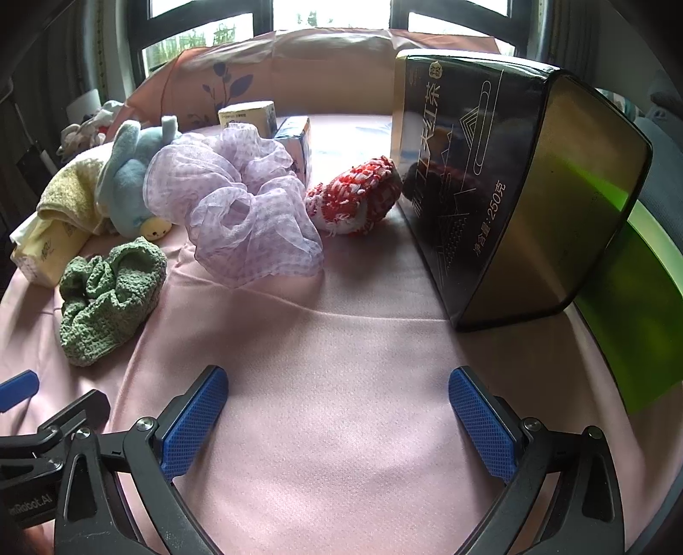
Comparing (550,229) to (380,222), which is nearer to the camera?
(550,229)

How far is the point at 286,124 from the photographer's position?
7.54 inches

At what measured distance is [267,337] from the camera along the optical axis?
119 mm

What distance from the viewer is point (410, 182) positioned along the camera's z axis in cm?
15.2

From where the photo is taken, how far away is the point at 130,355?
0.107 metres

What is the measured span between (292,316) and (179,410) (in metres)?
0.070

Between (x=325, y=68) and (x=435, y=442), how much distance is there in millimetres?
559

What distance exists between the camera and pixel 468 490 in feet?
0.234

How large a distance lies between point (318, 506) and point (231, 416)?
0.051 metres

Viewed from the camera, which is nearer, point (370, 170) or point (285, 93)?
point (370, 170)

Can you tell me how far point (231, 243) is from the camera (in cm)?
10.0

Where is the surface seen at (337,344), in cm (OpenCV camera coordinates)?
(-0.1, 2.4, 11.7)

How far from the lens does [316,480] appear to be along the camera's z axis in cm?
7.9

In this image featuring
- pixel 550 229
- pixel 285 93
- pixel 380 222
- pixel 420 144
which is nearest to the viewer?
pixel 550 229

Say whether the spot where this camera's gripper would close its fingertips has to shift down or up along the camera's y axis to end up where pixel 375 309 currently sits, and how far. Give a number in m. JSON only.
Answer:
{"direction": "up", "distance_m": 0.028}

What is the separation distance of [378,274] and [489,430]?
99 mm

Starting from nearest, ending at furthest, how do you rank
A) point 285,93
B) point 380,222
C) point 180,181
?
point 180,181 → point 380,222 → point 285,93

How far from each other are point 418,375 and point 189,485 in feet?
0.364

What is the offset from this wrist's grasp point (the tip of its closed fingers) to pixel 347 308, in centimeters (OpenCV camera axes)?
(0.2, -2.8, 0.0)

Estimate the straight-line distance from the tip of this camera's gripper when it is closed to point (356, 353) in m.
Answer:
0.018

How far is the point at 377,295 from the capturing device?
5.32 inches

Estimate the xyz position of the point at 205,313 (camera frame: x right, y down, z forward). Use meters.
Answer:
(-0.072, 0.012, 0.127)

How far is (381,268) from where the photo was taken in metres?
0.147

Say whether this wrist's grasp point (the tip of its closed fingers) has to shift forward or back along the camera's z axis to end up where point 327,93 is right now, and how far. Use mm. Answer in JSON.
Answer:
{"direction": "forward", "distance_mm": 260}

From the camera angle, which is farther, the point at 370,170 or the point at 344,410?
the point at 370,170

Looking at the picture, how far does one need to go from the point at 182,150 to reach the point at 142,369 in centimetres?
11.0

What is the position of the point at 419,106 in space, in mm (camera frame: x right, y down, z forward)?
(43, -100, 112)
